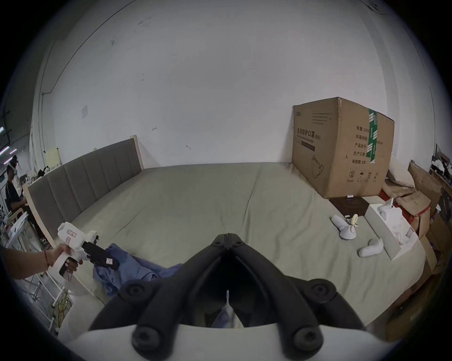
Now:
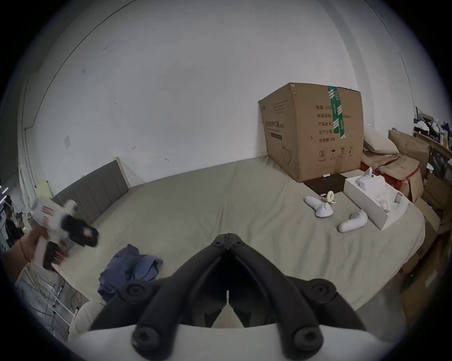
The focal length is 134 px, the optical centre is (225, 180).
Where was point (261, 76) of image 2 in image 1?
[300, 81]
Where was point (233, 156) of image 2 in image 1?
[257, 157]
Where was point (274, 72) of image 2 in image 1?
[313, 80]
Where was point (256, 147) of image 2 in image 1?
[282, 152]
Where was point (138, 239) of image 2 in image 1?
[149, 231]
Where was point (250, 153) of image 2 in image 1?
[275, 157]
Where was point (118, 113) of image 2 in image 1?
[144, 91]
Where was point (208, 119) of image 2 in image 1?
[239, 113]
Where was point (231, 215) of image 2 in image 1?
[258, 222]
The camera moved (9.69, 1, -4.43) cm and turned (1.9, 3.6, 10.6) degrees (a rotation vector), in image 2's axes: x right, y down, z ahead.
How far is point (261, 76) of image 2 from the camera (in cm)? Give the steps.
Same point in image 1: (300, 81)
Lens distortion: too large to triangulate
Depth by eye ≈ 88.9 cm
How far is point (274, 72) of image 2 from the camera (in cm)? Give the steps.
Same point in image 1: (313, 80)
Lens distortion: too large to triangulate
Depth by eye ≈ 86.7 cm
